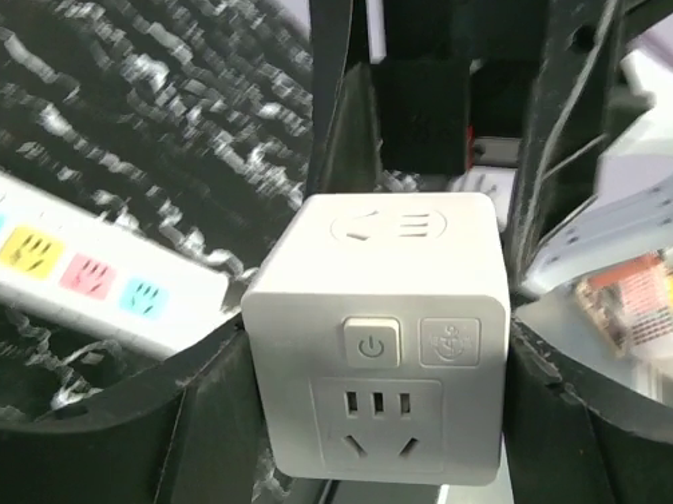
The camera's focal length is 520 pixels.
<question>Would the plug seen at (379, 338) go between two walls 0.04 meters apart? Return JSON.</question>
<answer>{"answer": false}</answer>
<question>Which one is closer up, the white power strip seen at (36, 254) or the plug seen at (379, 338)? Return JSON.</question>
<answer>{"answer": "plug"}</answer>
